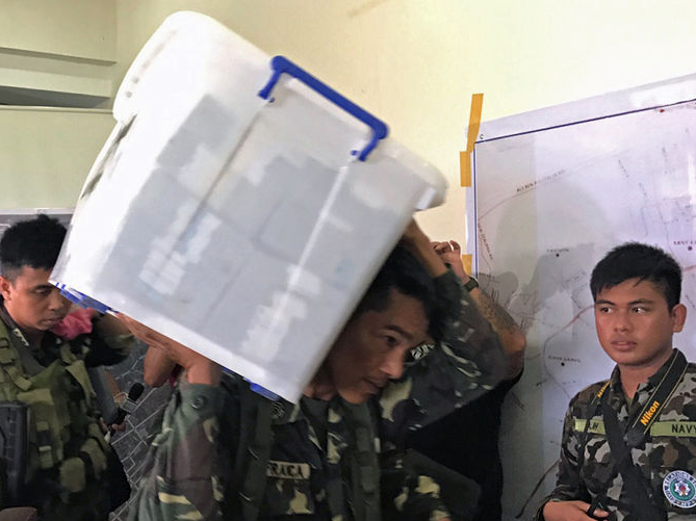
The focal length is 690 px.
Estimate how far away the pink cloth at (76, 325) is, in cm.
154.4
